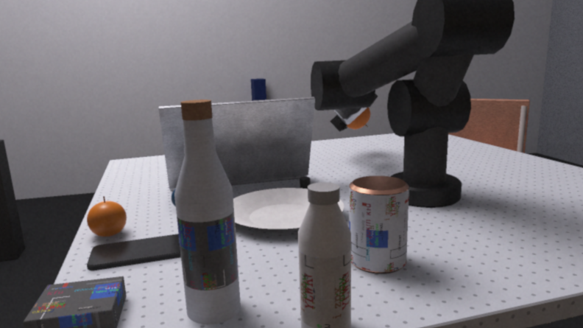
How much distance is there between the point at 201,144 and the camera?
426 mm

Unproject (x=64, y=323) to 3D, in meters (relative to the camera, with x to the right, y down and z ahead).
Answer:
(-0.229, 0.161, 0.431)

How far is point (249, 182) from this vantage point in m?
0.96

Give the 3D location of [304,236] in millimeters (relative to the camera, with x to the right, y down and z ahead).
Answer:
(12, 67, 407)

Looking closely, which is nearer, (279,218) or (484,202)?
(279,218)

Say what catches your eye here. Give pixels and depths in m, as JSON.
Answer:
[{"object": "plate", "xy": [273, 208], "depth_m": 0.787}, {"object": "bottle", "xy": [206, 222], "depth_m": 0.430}, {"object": "laptop", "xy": [249, 139], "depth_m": 0.900}, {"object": "box", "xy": [76, 310], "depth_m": 0.438}]

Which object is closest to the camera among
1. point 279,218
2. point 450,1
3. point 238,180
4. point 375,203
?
point 375,203

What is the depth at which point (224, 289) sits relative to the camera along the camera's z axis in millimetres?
453

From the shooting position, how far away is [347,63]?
2.781 feet

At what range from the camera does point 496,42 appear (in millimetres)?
659

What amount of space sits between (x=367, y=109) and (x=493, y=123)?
1.47m

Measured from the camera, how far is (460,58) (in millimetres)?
683

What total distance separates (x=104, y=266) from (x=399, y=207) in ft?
1.30

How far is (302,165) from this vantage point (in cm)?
96.9

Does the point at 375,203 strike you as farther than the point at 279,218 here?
No

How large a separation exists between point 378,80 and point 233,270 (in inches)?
19.12

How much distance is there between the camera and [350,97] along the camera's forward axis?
0.88 meters

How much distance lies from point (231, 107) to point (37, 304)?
1.636ft
